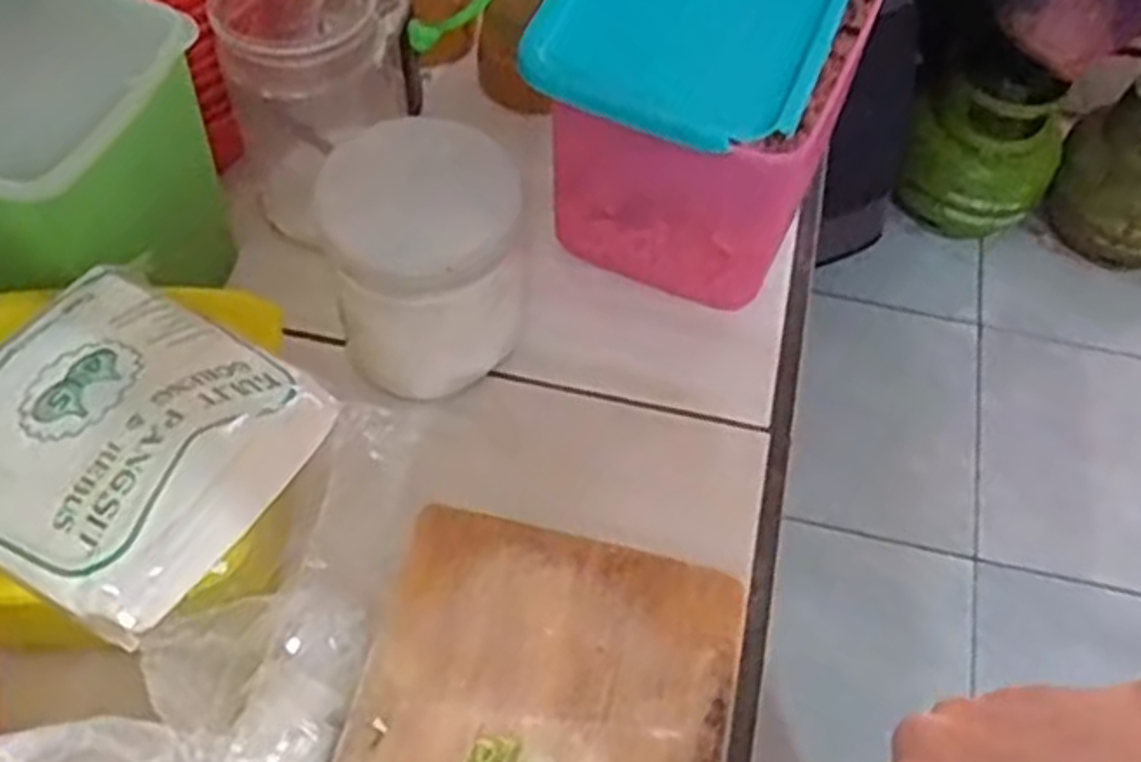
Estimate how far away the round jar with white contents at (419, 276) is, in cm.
49.7
